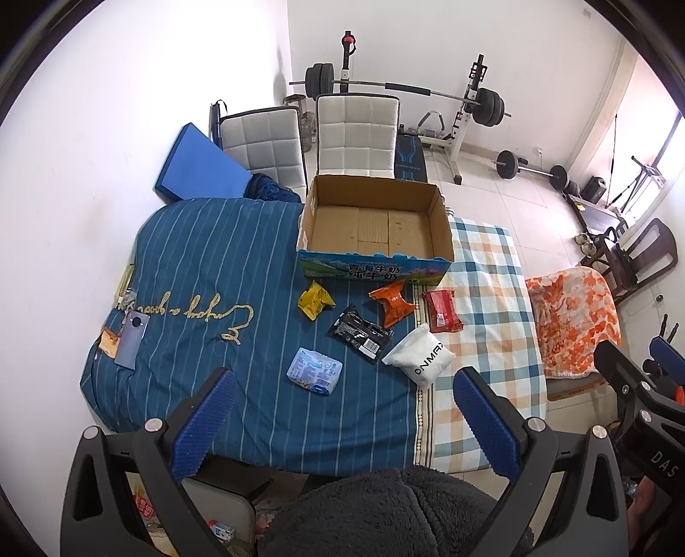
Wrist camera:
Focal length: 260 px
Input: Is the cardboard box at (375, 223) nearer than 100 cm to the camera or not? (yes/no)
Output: yes
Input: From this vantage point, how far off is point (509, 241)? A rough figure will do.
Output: approximately 67 cm
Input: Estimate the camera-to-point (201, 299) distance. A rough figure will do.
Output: approximately 56 cm
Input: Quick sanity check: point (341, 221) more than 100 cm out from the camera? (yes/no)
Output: no
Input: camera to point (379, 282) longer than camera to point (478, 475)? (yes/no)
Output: no
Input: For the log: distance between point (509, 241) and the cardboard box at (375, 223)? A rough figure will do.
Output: approximately 42 cm
